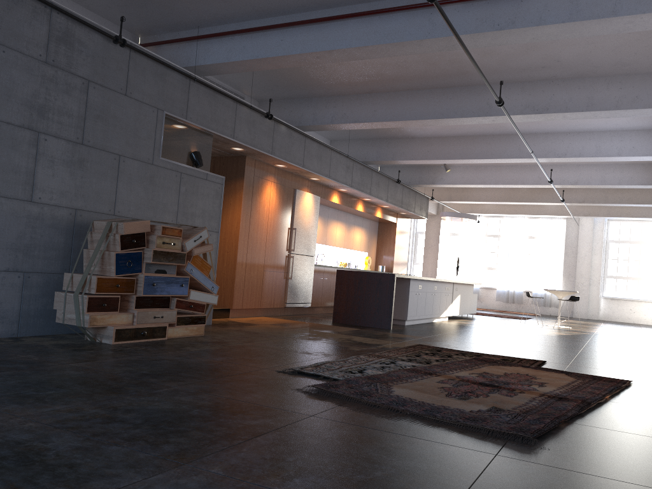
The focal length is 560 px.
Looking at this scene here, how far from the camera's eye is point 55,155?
5761 mm

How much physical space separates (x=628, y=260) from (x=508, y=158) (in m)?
12.0

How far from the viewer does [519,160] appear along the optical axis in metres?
11.4

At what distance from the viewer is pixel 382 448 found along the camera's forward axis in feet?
9.41

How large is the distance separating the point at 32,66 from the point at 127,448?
4.51 metres

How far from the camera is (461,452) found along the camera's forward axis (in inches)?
115

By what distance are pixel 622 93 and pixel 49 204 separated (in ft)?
24.2

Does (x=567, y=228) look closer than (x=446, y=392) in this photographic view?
No

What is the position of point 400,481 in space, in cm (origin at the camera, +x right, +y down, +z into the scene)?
(22, 96, 242)

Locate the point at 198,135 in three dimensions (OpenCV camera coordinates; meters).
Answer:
(-2.09, -1.68, 7.79)

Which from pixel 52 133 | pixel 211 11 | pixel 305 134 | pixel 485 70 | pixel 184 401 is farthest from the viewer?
pixel 305 134

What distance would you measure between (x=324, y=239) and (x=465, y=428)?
392 inches

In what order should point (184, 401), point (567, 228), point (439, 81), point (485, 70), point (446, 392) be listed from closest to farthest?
1. point (184, 401)
2. point (446, 392)
3. point (485, 70)
4. point (439, 81)
5. point (567, 228)

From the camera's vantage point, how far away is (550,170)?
1375 cm

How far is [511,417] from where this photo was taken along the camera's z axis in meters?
3.69

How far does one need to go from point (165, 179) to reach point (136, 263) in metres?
1.62

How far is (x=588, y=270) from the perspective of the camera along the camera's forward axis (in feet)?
68.7

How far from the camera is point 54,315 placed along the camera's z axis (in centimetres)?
586

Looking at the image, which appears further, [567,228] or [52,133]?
[567,228]

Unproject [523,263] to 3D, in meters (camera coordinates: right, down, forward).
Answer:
(6.77, 0.28, 22.05)

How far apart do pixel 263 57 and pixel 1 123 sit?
3.04 metres

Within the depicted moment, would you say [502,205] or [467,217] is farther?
[502,205]

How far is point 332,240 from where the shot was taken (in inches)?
531
